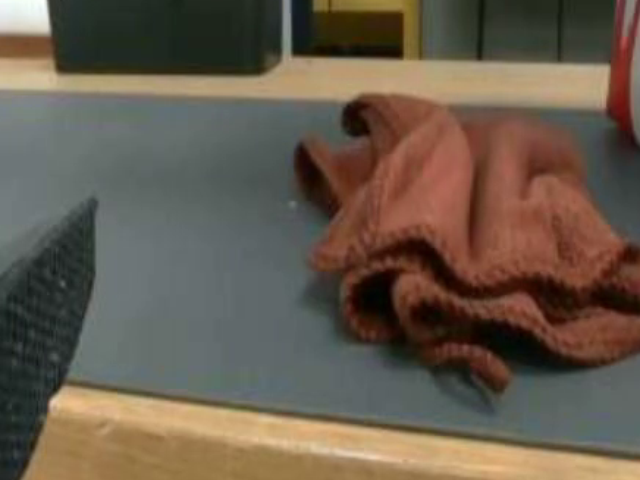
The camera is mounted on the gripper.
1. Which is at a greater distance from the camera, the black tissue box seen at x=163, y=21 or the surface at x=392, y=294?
the black tissue box seen at x=163, y=21
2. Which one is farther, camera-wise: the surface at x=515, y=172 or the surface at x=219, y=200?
the surface at x=219, y=200
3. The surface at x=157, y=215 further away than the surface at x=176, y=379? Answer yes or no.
yes
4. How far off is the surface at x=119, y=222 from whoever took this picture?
0.325 m
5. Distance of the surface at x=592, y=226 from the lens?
0.236 m
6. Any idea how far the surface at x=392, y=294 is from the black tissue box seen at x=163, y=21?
0.557 m
